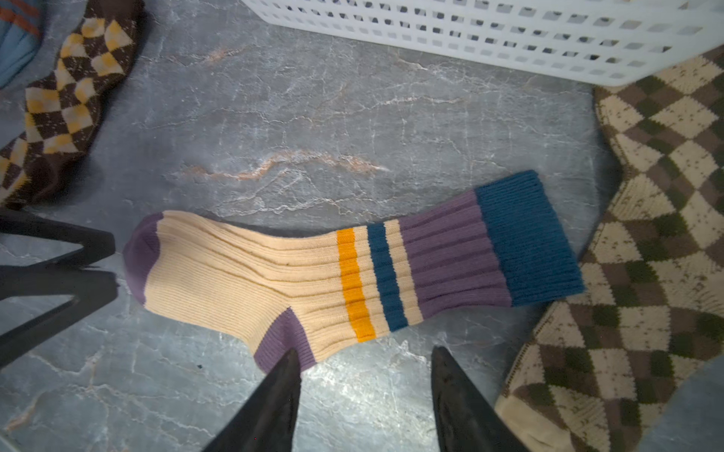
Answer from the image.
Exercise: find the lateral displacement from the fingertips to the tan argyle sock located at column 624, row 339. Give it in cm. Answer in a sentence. Measured sideways from the fingers, the position of the tan argyle sock located at column 624, row 339 is 15 centimetres to the right.
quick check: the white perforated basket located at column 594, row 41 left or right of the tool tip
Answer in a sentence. To center on the white perforated basket located at column 594, row 41, the arm must translate right.
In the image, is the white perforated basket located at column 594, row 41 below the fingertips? No.
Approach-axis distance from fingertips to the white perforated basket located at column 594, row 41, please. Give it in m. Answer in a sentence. To be level with the white perforated basket located at column 594, row 41, the gripper must still advance 0.09 metres.
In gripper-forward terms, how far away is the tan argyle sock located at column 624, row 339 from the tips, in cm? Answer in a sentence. Along the gripper's pointing direction, the tan argyle sock located at column 624, row 339 lies ahead of the fingertips by 4 centimetres.
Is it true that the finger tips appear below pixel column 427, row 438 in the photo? No.
